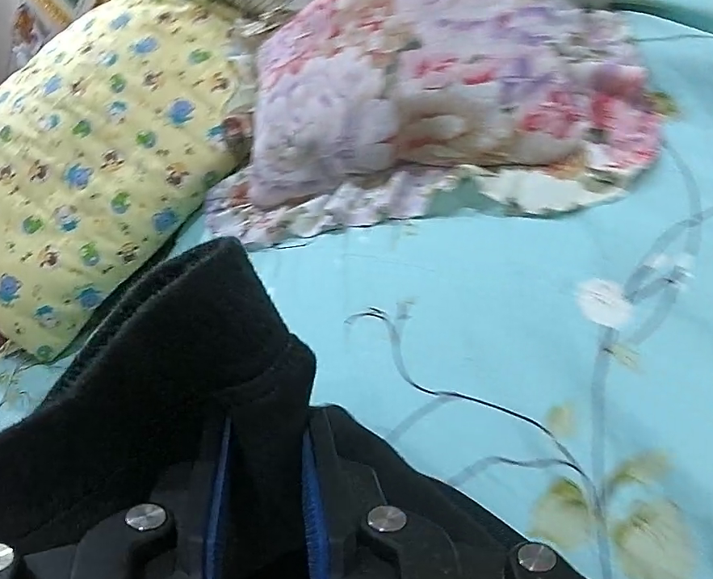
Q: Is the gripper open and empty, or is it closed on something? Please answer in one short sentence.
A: The gripper is closed on a piece of black fabric.
Q: Between the spot located at <178, 376> and the yellow patterned pillow located at <81, 166>, how far is it? Roughly is fine. Say it as you would aloud.
A: fifty-five centimetres
Q: Which is closest to the camera between the surface at <522, 299> and the surface at <65, 165>?
A: the surface at <522, 299>
Q: Which of the two, the surface at <203, 386> or the surface at <671, 280>, is further from the camera?
A: the surface at <671, 280>
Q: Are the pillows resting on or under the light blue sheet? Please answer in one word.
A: On
Q: How much distance separates the camera from the yellow patterned pillow located at <81, 166>? Roughly is fine. Say it as you would aloud.
A: fifty-five centimetres
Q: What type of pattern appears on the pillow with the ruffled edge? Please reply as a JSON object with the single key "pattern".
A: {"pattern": "floral"}
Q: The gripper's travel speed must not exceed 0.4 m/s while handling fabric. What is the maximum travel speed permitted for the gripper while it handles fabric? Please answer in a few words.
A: 0.4 m/s
